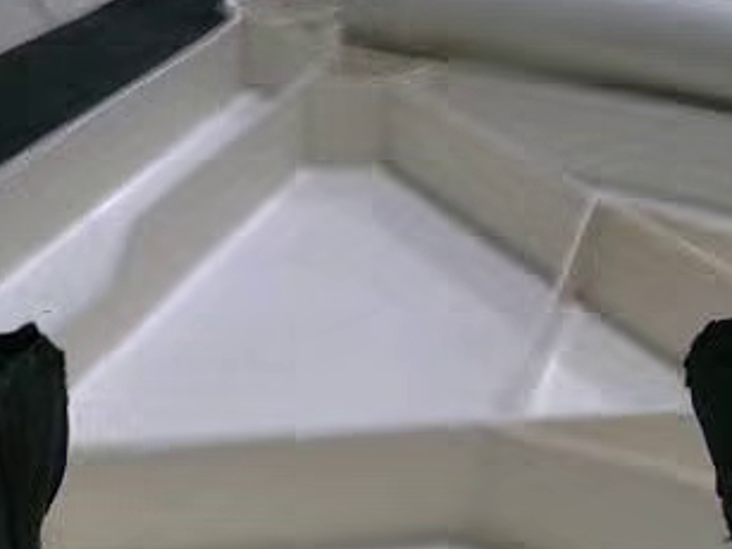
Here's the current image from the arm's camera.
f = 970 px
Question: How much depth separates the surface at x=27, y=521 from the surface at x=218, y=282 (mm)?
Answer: 194 mm behind.

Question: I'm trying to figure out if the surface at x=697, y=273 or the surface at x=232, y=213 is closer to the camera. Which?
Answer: The surface at x=697, y=273, I think.

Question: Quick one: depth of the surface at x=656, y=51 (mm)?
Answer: About 305 mm.

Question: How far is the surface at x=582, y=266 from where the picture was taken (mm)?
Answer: Roughly 284 mm.

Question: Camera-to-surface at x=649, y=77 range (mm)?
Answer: Roughly 314 mm from the viewpoint.

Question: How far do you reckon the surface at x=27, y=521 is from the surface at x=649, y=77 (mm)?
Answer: Around 270 mm, point to point.

